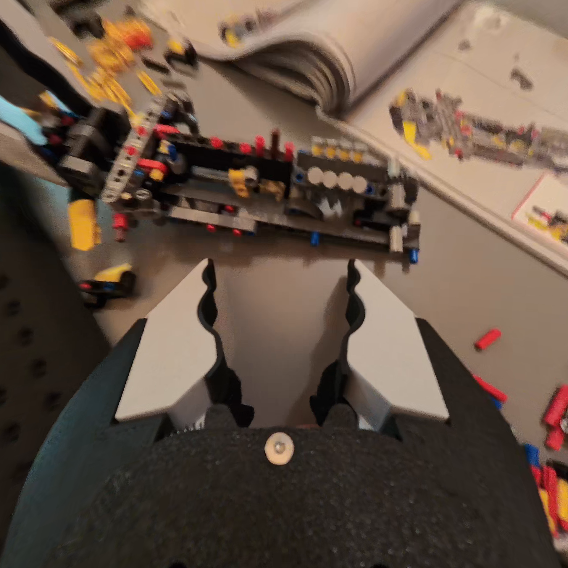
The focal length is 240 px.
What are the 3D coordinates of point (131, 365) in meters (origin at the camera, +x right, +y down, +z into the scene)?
(-0.046, 0.024, 0.072)

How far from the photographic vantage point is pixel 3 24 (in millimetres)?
122

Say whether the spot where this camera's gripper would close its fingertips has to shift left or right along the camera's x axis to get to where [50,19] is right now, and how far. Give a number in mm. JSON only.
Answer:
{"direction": "left", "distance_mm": 251}

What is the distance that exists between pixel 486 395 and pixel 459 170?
174 mm

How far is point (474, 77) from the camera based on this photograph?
7.67 inches

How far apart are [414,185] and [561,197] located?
113mm

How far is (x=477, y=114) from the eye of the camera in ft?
0.61

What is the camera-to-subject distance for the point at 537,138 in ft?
0.58

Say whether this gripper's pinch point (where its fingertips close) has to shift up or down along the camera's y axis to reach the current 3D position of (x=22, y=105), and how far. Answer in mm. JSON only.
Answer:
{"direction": "up", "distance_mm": 108}

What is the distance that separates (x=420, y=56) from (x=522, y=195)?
0.485 ft

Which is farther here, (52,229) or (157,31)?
(157,31)

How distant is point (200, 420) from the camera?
0.07 m

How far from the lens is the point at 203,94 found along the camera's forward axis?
0.21 meters

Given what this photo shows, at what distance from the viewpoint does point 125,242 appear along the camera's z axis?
0.578 ft

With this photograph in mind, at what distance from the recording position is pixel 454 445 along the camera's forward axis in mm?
54

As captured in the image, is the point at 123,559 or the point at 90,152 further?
the point at 90,152

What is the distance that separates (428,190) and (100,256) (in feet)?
0.80

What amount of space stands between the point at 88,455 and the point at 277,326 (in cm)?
10.8

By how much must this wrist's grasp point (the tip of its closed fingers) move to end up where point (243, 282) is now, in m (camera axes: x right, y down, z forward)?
(-0.027, 0.014, 0.010)

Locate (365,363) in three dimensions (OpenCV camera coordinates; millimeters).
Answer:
(25, 24, 72)

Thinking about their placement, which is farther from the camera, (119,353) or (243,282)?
(243,282)

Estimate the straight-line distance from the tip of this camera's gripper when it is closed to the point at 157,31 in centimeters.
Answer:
28.7

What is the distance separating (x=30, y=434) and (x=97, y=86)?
10.92 inches

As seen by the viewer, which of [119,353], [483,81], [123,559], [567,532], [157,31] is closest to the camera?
[123,559]

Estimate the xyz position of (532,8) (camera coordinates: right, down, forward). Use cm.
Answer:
(22.8, -25.2, 21.8)

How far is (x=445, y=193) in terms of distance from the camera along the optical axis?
0.554 ft

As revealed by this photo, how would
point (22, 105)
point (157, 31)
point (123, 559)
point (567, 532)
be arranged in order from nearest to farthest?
point (123, 559) → point (567, 532) → point (22, 105) → point (157, 31)
